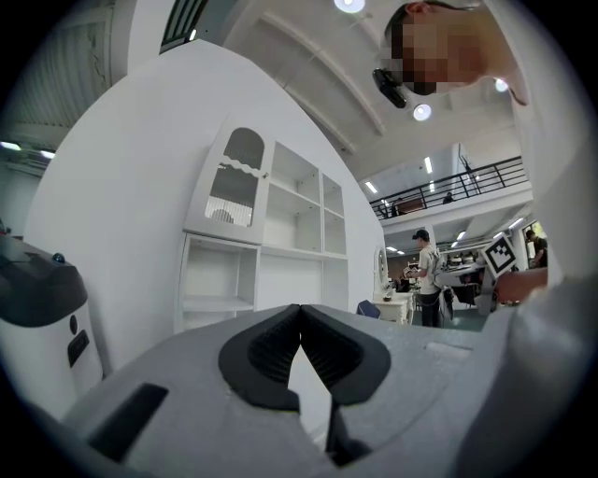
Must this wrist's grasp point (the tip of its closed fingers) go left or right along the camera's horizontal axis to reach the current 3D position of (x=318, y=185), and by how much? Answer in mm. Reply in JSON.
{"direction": "right", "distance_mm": 124}

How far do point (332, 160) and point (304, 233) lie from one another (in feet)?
4.380

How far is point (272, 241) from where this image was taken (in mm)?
903

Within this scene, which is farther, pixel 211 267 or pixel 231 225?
pixel 211 267

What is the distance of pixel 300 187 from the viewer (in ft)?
3.668

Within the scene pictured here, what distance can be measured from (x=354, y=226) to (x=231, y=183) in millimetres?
1602

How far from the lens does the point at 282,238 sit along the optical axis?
95.9cm

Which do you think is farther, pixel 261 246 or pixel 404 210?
pixel 404 210

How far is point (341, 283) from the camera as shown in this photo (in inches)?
40.20

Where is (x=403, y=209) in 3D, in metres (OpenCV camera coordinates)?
(3.538, -0.887, 4.151)

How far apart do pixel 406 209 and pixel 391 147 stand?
243.4 centimetres

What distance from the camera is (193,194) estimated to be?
41.9 cm

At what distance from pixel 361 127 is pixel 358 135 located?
36.4 centimetres

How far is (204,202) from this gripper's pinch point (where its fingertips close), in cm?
51.1

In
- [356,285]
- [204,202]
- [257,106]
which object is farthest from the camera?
[356,285]

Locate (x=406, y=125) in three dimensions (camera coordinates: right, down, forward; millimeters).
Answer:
(3929, -4037, 3610)

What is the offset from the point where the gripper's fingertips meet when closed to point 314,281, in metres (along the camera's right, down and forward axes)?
(0.112, 0.320, 0.995)

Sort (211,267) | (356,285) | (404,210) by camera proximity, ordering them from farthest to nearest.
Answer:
1. (404,210)
2. (356,285)
3. (211,267)

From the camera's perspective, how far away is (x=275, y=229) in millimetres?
931

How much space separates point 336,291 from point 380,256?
166.0cm

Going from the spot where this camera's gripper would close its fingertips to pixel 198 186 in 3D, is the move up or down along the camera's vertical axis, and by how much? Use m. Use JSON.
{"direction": "up", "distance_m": 0.233}

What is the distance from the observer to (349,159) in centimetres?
538.9

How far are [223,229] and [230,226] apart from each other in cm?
2.7

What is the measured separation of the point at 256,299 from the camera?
0.523 metres

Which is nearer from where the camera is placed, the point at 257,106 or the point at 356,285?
the point at 257,106

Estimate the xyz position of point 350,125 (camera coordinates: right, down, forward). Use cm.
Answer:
(188.2, -404.5, 423.6)

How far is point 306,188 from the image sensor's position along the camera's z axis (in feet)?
3.477
